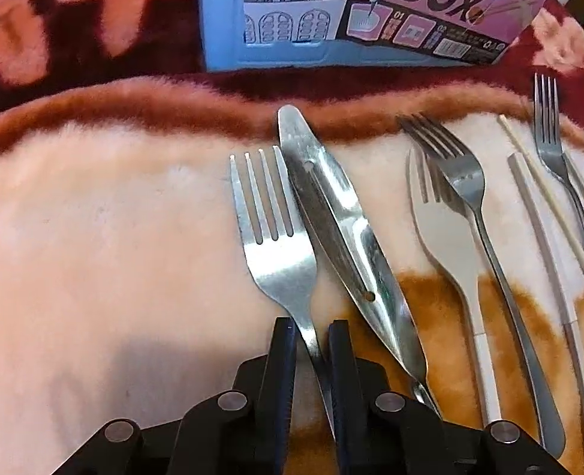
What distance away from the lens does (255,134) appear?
0.144m

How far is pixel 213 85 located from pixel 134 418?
13.7 centimetres

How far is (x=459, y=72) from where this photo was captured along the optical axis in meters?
0.181

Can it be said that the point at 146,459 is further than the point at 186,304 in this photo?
No

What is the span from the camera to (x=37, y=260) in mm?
116

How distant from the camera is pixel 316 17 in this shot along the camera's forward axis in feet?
0.449

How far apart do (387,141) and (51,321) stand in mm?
152

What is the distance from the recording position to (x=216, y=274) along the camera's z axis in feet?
0.412

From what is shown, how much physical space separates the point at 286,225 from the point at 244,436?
0.075m

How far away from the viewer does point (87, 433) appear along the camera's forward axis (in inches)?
3.99

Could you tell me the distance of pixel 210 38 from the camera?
0.145 metres

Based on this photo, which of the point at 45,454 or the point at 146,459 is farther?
the point at 45,454

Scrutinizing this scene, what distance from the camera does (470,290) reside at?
12.9 centimetres

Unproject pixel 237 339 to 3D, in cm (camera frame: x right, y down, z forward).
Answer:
(-1.8, 3.4, 12.0)

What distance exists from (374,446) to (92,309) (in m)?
0.101

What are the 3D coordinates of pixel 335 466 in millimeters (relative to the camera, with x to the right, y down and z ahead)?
(14, 79, 110)

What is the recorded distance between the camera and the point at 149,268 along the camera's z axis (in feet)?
0.402

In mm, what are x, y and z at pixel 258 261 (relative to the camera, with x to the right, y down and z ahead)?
(-11, 8, 125)

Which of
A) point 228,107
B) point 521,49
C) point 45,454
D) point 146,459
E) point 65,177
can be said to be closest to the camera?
point 146,459

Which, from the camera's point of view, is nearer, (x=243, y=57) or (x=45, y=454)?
(x=45, y=454)

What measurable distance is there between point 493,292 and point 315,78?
0.407ft

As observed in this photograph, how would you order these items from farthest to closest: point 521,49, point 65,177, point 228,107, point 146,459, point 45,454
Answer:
point 521,49, point 228,107, point 65,177, point 45,454, point 146,459

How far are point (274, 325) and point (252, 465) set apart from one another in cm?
5.9
